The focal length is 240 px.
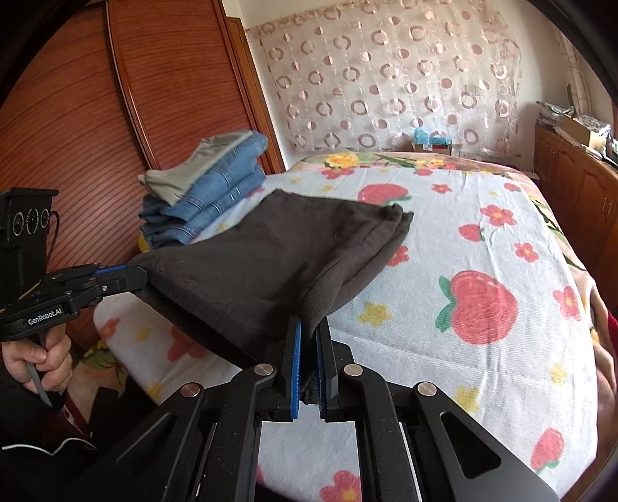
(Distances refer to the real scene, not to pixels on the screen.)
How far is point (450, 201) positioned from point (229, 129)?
114.8 cm

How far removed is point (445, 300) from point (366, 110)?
2052 millimetres

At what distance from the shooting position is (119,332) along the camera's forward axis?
22.8 cm

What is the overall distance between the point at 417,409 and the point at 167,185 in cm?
49.3

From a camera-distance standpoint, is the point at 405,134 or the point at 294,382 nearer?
the point at 294,382

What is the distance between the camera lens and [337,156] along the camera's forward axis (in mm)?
1495

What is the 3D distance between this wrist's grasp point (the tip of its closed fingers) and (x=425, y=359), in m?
0.105

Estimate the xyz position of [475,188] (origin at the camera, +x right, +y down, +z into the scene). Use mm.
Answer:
(283, -131, 324)

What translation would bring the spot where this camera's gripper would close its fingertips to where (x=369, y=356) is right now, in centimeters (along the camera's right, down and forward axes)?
(4.9, 3.6, 5.4)

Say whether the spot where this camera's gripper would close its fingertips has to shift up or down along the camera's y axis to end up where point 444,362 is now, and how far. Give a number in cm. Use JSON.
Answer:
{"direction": "down", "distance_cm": 3.8}

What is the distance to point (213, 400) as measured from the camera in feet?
0.220

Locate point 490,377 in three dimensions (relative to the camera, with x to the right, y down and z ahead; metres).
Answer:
(0.140, 0.085, 0.133)

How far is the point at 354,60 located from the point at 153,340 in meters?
2.174

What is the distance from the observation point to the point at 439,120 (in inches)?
58.94

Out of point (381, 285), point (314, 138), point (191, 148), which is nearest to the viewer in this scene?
point (381, 285)

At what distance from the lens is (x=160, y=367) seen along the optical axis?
0.182 meters

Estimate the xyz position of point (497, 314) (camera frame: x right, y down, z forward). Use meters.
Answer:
(0.173, 0.043, 0.169)

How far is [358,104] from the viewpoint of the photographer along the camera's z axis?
66.54 inches

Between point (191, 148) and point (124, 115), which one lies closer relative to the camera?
point (124, 115)

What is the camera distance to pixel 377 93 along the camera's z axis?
1559mm

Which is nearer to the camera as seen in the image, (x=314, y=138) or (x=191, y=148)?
(x=191, y=148)

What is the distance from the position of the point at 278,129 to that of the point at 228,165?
2051 millimetres

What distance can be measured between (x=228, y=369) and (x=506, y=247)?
321mm

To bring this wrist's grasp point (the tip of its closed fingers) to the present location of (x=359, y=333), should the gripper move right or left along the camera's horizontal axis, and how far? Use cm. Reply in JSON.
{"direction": "right", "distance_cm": 4.4}

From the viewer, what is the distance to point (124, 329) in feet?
0.757

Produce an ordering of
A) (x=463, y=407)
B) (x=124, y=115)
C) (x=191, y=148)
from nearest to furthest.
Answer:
(x=463, y=407), (x=124, y=115), (x=191, y=148)

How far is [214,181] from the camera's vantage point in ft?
1.363
